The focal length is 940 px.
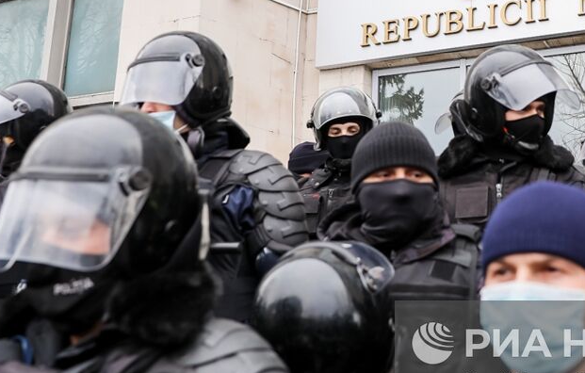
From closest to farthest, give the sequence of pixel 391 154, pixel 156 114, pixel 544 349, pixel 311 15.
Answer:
pixel 544 349
pixel 391 154
pixel 156 114
pixel 311 15

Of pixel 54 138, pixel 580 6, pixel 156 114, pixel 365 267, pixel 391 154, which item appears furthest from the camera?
pixel 580 6

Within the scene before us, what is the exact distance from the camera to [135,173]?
7.23 feet

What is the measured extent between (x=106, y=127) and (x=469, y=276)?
1.33 m

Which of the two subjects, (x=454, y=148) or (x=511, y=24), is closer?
(x=454, y=148)

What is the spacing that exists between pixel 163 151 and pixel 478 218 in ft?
7.56

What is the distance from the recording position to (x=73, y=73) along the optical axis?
463 inches

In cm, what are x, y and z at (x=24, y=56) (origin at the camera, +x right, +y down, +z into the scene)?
(-337, -166, 1236)

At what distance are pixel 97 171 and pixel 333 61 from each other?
27.4 feet

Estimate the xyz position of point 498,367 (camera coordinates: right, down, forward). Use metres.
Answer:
(0.46, 0.41, 2.09)

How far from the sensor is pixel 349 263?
110 inches

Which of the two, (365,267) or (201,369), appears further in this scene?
(365,267)

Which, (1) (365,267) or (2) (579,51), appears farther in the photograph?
(2) (579,51)

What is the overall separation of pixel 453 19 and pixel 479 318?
297 inches

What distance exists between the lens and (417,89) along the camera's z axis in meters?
9.98

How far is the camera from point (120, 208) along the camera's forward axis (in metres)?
2.19

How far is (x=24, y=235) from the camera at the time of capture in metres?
2.22

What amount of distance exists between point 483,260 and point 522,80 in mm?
2445

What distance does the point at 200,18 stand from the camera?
9.86m

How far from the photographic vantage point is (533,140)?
14.3ft

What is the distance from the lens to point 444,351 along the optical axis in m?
2.46

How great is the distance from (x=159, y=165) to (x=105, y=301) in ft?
1.07

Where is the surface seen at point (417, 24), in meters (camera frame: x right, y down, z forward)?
(1.32, -1.71, 9.79)
